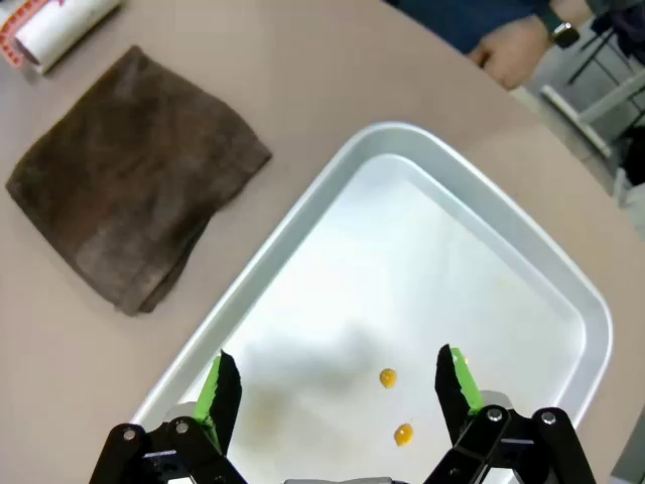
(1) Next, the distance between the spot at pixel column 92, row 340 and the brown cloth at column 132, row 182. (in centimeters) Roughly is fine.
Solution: 12 centimeters
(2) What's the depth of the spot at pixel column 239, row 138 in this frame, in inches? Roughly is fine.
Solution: 10 inches
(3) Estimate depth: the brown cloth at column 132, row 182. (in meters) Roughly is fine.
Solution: 0.23 meters
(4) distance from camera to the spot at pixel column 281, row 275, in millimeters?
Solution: 247 millimeters
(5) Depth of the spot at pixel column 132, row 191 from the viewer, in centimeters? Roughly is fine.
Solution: 23 centimeters
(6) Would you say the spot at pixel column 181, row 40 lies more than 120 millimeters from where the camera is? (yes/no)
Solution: yes
